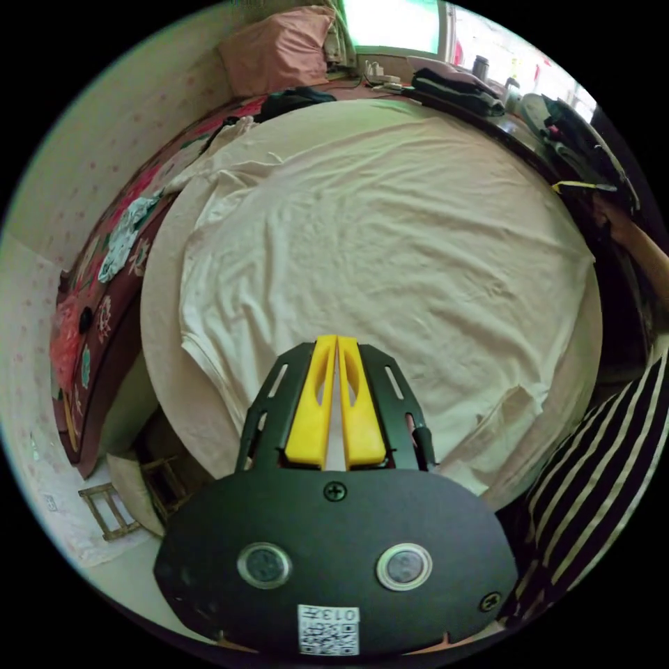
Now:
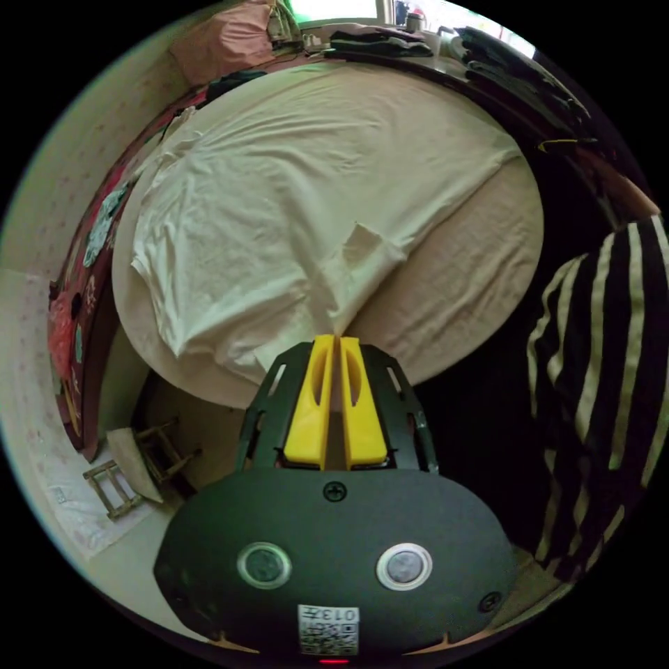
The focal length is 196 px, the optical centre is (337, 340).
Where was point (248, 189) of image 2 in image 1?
[391, 294]
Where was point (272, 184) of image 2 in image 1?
[424, 299]
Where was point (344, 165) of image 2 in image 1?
[496, 294]
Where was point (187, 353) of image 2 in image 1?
hidden
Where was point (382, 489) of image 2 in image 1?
on the gripper
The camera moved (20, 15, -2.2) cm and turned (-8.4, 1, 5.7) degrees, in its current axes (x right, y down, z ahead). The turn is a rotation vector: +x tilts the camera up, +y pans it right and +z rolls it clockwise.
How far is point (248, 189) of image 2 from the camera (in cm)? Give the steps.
In image 1: (391, 294)
Lens distortion: too large to triangulate
Depth ≈ 24.4 cm
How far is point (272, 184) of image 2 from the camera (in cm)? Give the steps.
In image 1: (424, 299)
Lens distortion: too large to triangulate
Depth ≈ 24.0 cm
